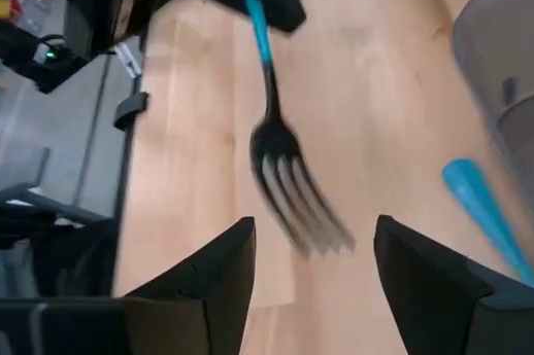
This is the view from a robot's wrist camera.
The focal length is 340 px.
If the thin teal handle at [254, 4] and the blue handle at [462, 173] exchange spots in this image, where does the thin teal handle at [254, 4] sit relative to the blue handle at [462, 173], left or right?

Right

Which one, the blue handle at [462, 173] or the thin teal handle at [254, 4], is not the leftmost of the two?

The blue handle

